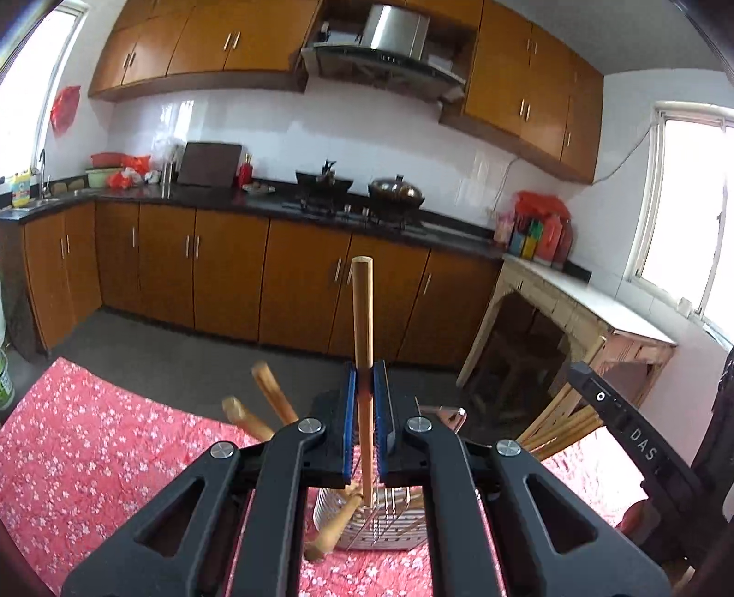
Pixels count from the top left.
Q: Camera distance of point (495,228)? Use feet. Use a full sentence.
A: As far as I can tell, point (495,228) is 6.1 ft from the camera.
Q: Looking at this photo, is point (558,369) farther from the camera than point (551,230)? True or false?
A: False.
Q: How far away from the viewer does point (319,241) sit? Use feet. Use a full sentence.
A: The distance from the camera to point (319,241) is 4.0 ft.
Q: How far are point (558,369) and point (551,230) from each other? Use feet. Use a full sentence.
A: As the crow flies, point (558,369) to point (551,230) is 2.9 ft.
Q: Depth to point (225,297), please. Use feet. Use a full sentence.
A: Along the camera's viewing axis, point (225,297) is 4.3 ft out.
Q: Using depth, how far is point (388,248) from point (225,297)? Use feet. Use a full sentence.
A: The distance separating point (388,248) and point (225,297) is roughly 2.7 ft.
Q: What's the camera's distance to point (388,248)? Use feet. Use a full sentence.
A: The depth of point (388,248) is 4.2 ft.
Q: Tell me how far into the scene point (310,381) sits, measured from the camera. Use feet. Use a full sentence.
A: The distance from the camera to point (310,381) is 4.4 ft.
